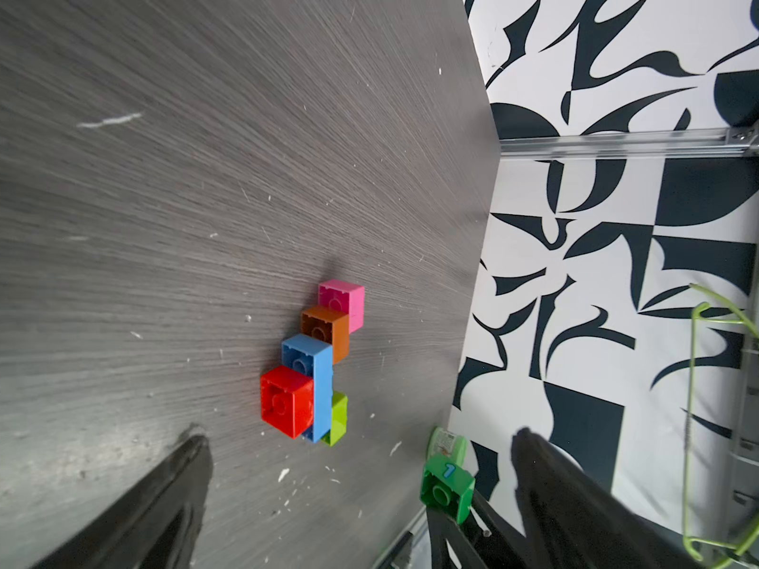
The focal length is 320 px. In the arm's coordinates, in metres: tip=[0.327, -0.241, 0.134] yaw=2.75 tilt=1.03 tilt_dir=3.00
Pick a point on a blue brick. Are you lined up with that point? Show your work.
Blue brick: at (307, 354)
Where the gripper would land if it went straight down: (156, 352)
Gap right in the picture ≈ 0.078 m
Gap up in the picture ≈ -0.028 m
Picture right, in the arm's axes = (cos(yaw), sin(yaw)) = (cos(2.75), sin(2.75)) = (-0.924, 0.382)
Picture up, in the arm's axes = (-sin(yaw), cos(yaw)) = (-0.382, -0.924)
Move = gap right * picture right + gap up * picture up = 0.078 * (-0.924, 0.382) + (-0.028) * (-0.382, -0.924) = (-0.061, 0.056) m
Target = tip + move = (0.327, -0.241) + (-0.061, 0.056) = (0.266, -0.185) m
Distance to move = sqrt((-0.061)^2 + 0.056^2) = 0.083 m
Lined up (within 0.02 m)? 0.083 >= 0.02, so no
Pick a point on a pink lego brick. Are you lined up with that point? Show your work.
Pink lego brick: at (342, 295)
Where the gripper would land if it went straight down: (156, 352)
Gap right in the picture ≈ 0.120 m
Gap up in the picture ≈ -0.001 m
Picture right, in the arm's axes = (cos(yaw), sin(yaw)) = (cos(2.75), sin(2.75)) = (-0.924, 0.382)
Picture up, in the arm's axes = (-sin(yaw), cos(yaw)) = (-0.382, -0.924)
Move = gap right * picture right + gap up * picture up = 0.120 * (-0.924, 0.382) + (-0.001) * (-0.382, -0.924) = (-0.110, 0.047) m
Target = tip + move = (0.327, -0.241) + (-0.110, 0.047) = (0.217, -0.194) m
Distance to move = sqrt((-0.110)^2 + 0.047^2) = 0.120 m
Lined up (within 0.02 m)? 0.120 >= 0.02, so no
